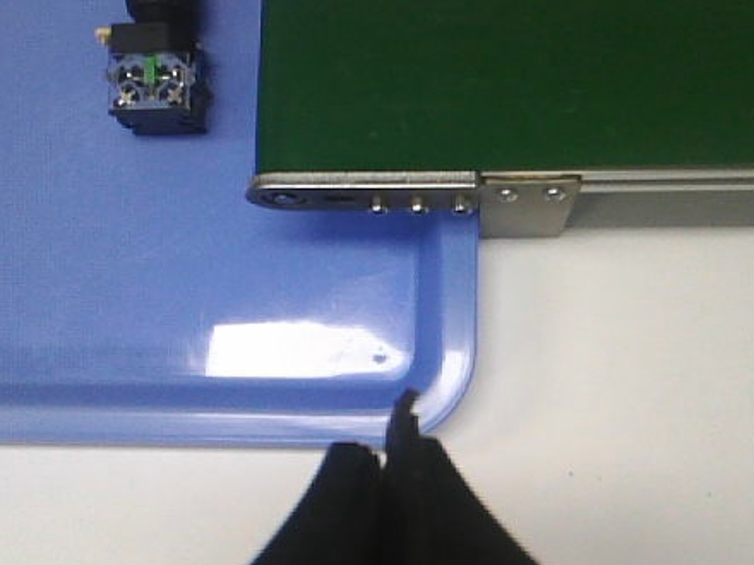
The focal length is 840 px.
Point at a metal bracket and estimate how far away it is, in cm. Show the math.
Pixel: (521, 204)
Opposite edges: (259, 204), (573, 204)
Size in pixels = 573 - 259 = 314 px
Physical size ≈ 11.0 cm
Distance = focal length * physical size / size in pixels = 840 * 11.0 / 314 = 29.4 cm
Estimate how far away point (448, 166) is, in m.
0.28
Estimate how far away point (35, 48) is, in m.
0.37
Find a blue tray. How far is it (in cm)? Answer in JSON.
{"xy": [52, 276], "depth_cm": 35.2}
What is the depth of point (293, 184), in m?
0.28
